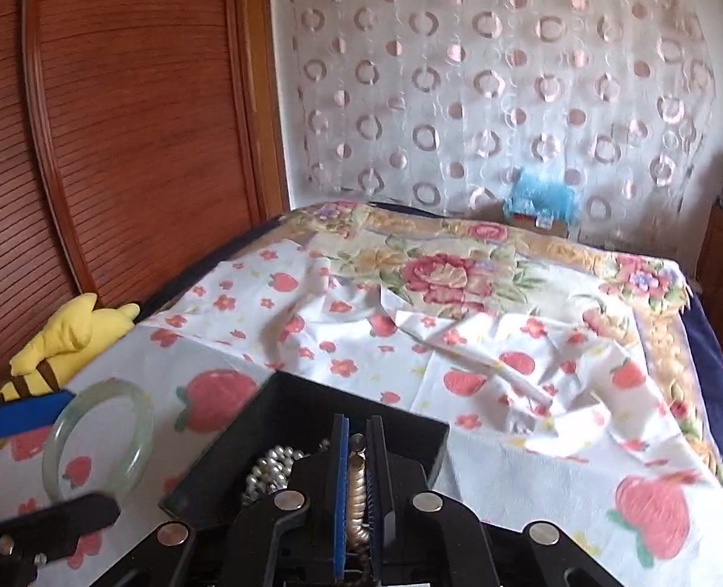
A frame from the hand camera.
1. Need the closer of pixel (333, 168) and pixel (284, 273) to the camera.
It's pixel (284, 273).
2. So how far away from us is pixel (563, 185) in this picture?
Roughly 1.65 meters from the viewpoint.
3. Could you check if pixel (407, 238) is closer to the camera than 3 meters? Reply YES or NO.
YES
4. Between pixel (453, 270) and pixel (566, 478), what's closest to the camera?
Pixel (566, 478) is the nearer one.
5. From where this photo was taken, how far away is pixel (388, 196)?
Somewhere near 2.10 meters.
